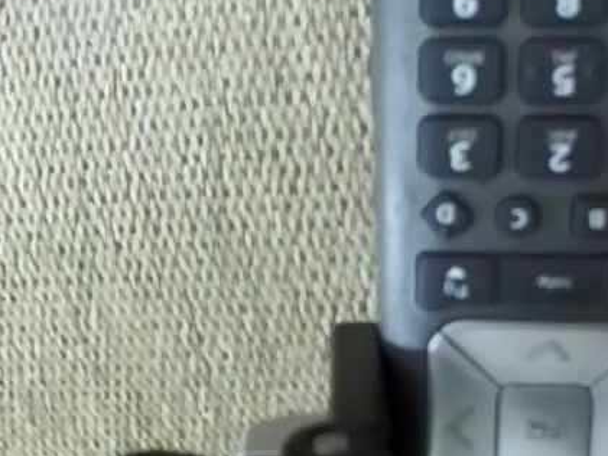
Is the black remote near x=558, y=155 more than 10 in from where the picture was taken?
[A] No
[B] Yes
[A]
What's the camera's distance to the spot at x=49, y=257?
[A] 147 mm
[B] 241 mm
[B]
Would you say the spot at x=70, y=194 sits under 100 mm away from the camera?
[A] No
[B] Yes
[A]
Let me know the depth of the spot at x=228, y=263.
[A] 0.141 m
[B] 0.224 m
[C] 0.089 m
[B]
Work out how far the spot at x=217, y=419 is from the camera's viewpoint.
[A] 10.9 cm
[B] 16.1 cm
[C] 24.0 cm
[C]
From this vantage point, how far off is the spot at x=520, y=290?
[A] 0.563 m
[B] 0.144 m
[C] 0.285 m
[B]
